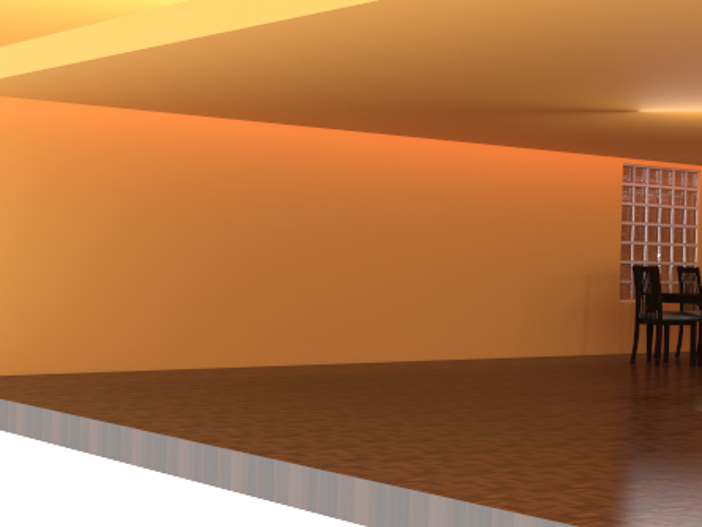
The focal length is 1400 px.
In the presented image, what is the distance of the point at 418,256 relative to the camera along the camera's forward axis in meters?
11.0

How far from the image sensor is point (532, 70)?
665 cm

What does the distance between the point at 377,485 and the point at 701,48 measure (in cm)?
235

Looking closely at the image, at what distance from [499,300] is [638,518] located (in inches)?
286

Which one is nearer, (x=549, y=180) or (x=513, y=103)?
(x=513, y=103)

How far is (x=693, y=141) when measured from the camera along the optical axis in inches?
397

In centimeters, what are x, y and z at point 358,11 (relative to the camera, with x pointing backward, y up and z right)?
(-525, 94, 3)

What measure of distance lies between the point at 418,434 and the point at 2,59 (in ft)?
10.3

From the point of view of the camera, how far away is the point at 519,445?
601 cm

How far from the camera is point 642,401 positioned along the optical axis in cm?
809

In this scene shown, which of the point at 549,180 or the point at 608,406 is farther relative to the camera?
the point at 549,180

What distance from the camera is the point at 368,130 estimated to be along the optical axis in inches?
393

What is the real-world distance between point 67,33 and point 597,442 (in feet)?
10.7

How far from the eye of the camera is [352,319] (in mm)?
10663

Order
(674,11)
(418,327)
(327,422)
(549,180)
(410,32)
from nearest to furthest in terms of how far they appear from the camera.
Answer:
(674,11) < (410,32) < (327,422) < (418,327) < (549,180)

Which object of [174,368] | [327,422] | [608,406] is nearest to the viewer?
[327,422]

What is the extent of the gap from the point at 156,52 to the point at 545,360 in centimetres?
577

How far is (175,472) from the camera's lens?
240 inches

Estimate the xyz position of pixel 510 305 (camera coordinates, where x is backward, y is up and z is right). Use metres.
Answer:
(-11.65, -0.35, 1.33)

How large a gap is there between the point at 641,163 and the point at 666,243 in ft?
2.70

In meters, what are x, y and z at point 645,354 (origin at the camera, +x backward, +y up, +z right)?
(-12.50, -0.82, 2.67)

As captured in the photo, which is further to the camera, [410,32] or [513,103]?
[513,103]

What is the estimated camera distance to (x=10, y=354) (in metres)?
9.05
